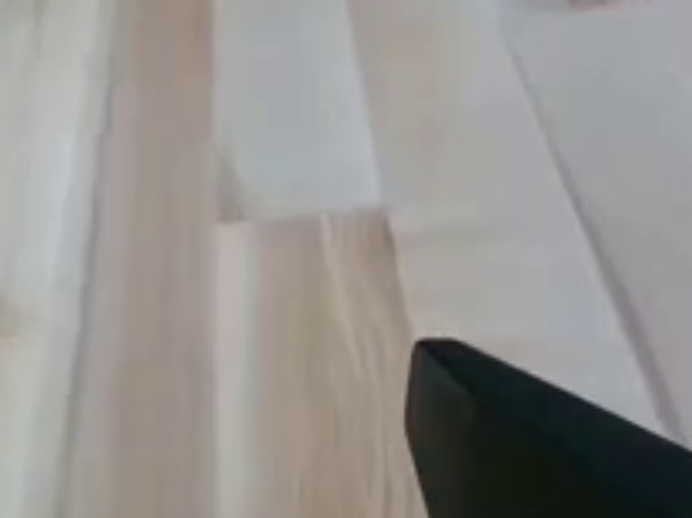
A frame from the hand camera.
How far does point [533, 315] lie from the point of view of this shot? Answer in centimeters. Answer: 26.0
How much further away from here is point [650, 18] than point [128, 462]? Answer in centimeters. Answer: 11.1
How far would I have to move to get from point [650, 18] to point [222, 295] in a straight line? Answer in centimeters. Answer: 16.0
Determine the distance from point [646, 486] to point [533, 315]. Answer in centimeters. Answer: 18.1
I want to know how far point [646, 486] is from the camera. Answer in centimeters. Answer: 7.9
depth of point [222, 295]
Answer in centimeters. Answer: 27.0
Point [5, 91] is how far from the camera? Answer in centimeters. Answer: 35.1
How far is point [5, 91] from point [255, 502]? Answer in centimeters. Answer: 19.0
